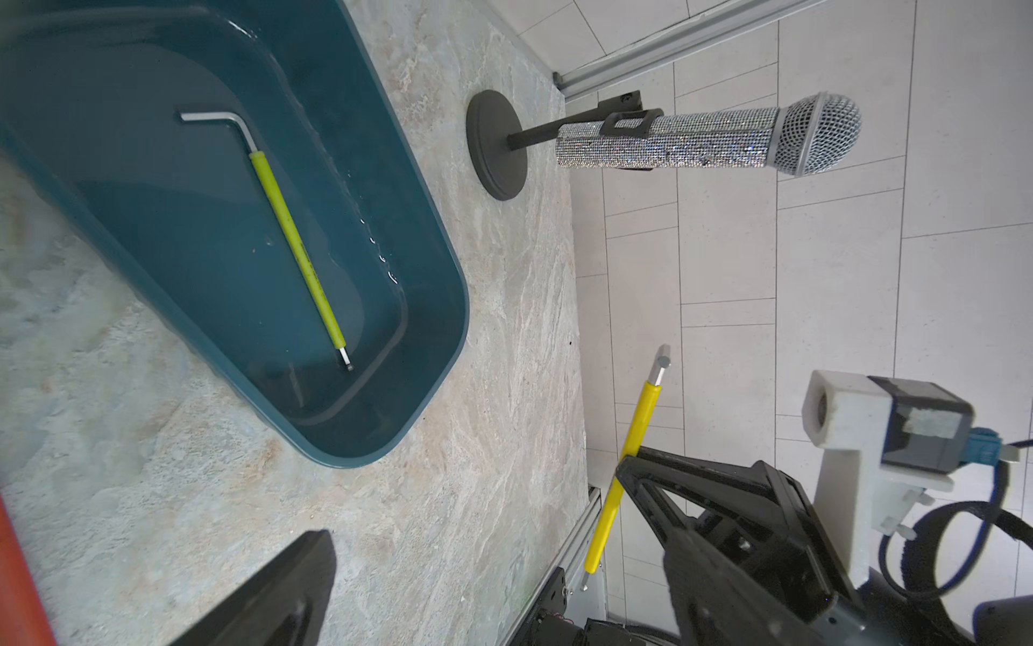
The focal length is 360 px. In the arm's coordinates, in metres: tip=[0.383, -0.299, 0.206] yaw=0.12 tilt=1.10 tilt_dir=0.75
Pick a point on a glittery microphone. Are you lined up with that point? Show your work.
Glittery microphone: pixel (670, 140)
Spot straight below the gripper: (207, 456)
Gap right in the image ≈ 0.228 m
Gap up in the image ≈ 0.218 m
Image right, in the arm's axes = (cos(yaw), sin(yaw)) = (cos(0.12), sin(0.12)) = (0.993, 0.120)
Image up, in the arm's axes = (-sin(yaw), cos(yaw)) = (-0.120, 0.993)
Move = gap right × image right + gap up × image up = 0.228 × (0.993, 0.120) + 0.218 × (-0.120, 0.993) = (0.200, 0.244) m
Target = tip + move = (0.383, -0.299) + (0.200, 0.244) = (0.583, -0.055) m
Distance to move = √(0.200² + 0.244²) = 0.315 m
Lined up (within 0.02 m)? 0.315 ≥ 0.02, so no
